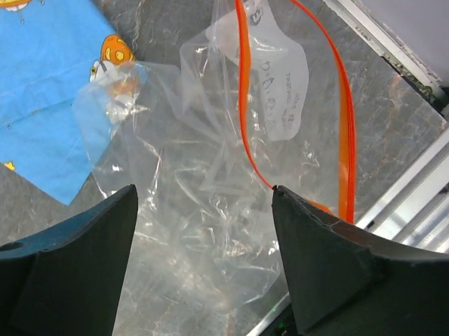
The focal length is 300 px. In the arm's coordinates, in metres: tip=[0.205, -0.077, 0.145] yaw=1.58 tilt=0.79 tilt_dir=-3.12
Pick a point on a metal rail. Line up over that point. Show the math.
Metal rail: pixel (411, 193)
Going straight down, the gripper lands at: (206, 159)
Offset right in the image ≈ 0.205 m
Offset up in the image ≈ -0.035 m
Image right, in the arm's axes = (cos(yaw), sin(yaw)) = (cos(1.58), sin(1.58)) = (-0.009, 1.000)
Image up, in the arm's axes = (-sin(yaw), cos(yaw)) = (-1.000, -0.009)
Move = offset right * image right + offset up * image up = 0.205 * (-0.009, 1.000) + (-0.035) * (-1.000, -0.009) = (0.033, 0.205) m
Target = tip + move = (0.205, -0.077) + (0.033, 0.205) = (0.238, 0.128) m
Length of the move = sqrt(0.033^2 + 0.205^2) = 0.208 m
Lined up before the move (within 0.02 m)? 0.208 >= 0.02, so no
